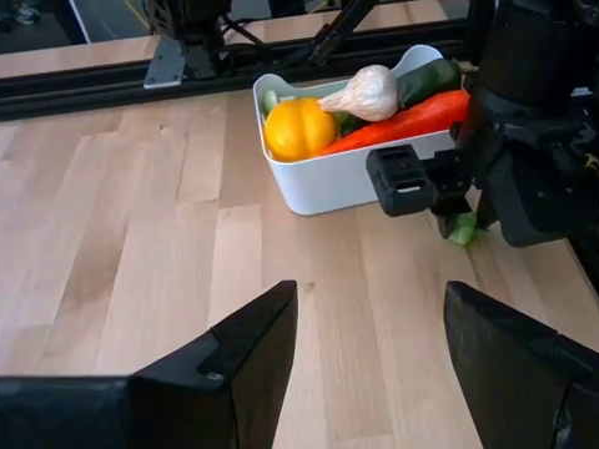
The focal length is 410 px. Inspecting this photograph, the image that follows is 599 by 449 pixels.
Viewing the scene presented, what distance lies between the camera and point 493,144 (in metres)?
0.24

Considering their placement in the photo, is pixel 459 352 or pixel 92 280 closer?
pixel 459 352

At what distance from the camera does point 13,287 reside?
1.328ft

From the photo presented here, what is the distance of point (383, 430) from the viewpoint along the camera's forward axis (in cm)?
27.9

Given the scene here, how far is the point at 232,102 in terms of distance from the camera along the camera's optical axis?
53.2 centimetres

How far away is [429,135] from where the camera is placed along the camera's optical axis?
1.092 ft

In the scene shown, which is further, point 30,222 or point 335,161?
point 30,222

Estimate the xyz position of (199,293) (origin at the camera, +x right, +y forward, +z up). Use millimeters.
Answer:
(-88, 370, -62)

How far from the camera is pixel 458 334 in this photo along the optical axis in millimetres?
91

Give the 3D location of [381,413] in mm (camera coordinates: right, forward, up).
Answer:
(59, 286, -137)

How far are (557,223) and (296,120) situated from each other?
220 mm

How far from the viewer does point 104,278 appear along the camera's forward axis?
1.296ft

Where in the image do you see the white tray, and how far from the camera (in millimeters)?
(333, 187), 371 millimeters

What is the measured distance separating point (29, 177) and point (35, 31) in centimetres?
258.7

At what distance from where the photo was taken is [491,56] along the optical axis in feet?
0.77

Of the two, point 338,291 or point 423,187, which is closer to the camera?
point 423,187

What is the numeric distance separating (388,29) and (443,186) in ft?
1.20

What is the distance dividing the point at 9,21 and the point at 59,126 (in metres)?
2.72
